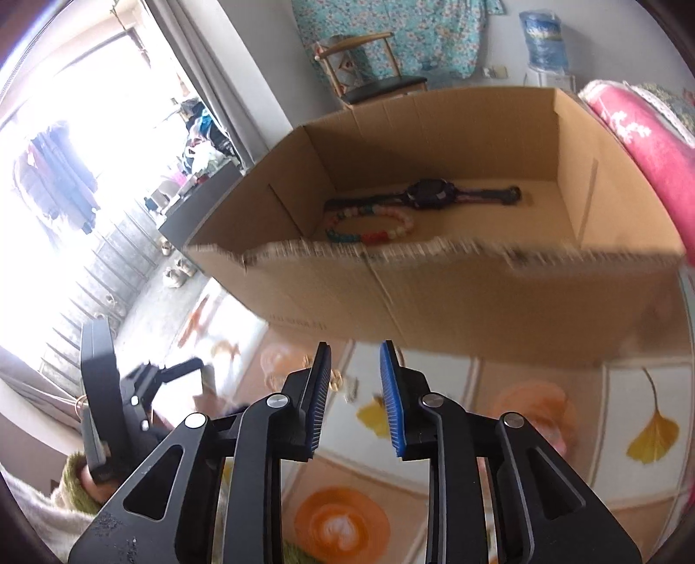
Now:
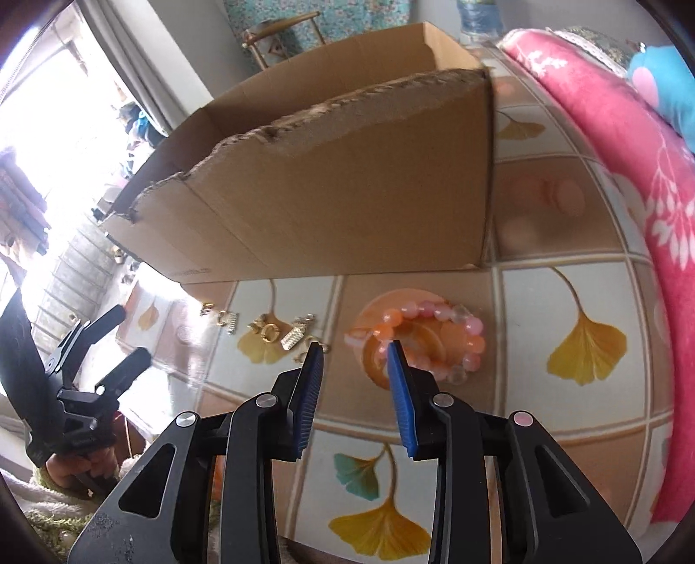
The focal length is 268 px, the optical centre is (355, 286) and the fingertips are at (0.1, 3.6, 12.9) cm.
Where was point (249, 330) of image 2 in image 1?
[372, 401]
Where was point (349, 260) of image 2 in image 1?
[495, 350]
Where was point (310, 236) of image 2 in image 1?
[473, 327]
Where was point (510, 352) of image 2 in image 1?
[606, 437]
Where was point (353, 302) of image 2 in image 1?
[490, 388]
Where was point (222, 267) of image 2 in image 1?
[345, 329]
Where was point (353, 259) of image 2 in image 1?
[500, 349]
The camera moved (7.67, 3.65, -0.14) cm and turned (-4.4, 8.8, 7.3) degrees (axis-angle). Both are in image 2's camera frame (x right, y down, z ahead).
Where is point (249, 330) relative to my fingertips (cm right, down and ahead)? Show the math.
Same point in image 1: (372, 401)
Lens distortion: too large to triangulate
Depth ~ 19.5 cm
Right of the camera ~ -8.3 cm
Down from the camera ~ 3.5 cm
Offset = (right, down, depth) - fingertips = (-8.3, 3.5, 19.5) - (0.1, 3.6, 12.9) = (-8.4, -0.1, 6.6) cm
Would closing now pinch that exact spot? no
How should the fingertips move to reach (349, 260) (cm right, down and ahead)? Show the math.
Same point in image 1: (495, 350)
Lens distortion: too large to triangulate
Depth ~ 17.2 cm
Right of the camera = (x - centre x) * depth / focal length = (349 - 355) * 17.2 / 268 = -0.4 cm
Down from the camera = (y - centre y) * depth / focal length = (260 - 286) * 17.2 / 268 = -1.7 cm
Offset = (right, down, depth) - fingertips = (-0.4, -1.7, 17.2) - (0.1, 3.6, 12.9) = (-0.5, -5.3, 4.3) cm
Would closing now pinch that exact spot? no
